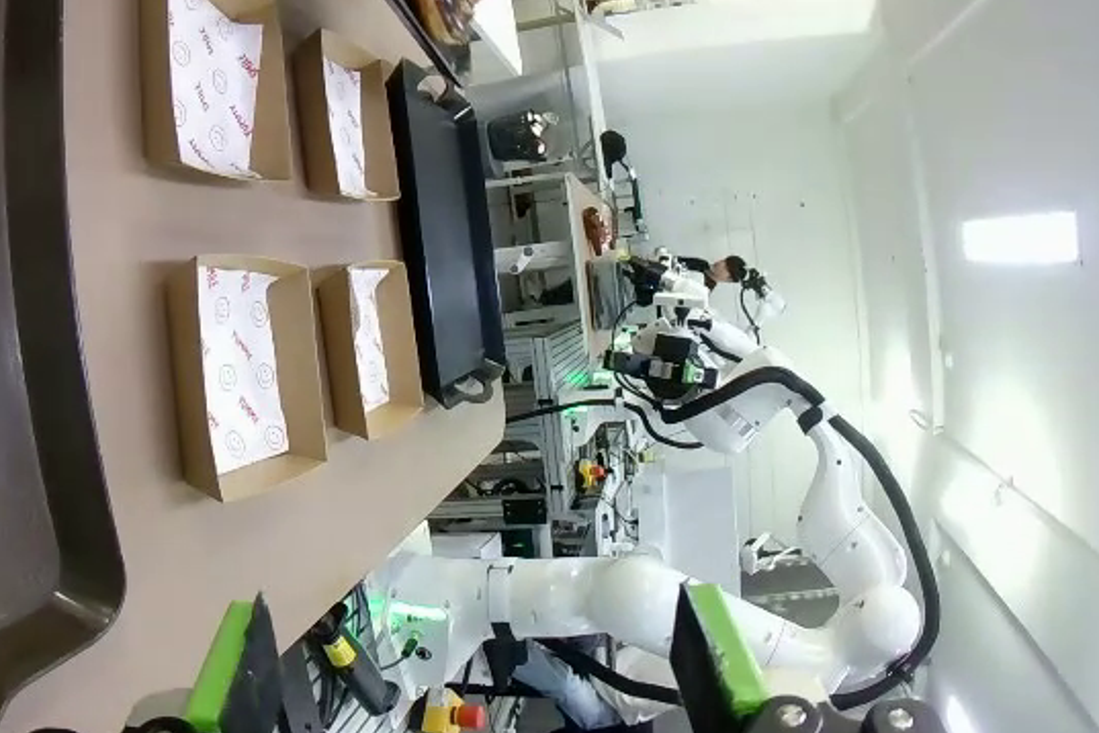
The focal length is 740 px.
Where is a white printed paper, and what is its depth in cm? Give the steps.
Location: (244, 400)
Opposite edges: (235, 268), (249, 464)
Apparent size = sqrt((249 - 235)^2 + (464 - 268)^2) = 196 px
True size ≈ 13.3 cm
Depth = focal length * true size / apparent size = 740 * 13.3 / 196 = 50.2 cm
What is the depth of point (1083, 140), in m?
1.864
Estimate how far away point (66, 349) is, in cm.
30.7
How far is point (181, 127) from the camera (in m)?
0.427
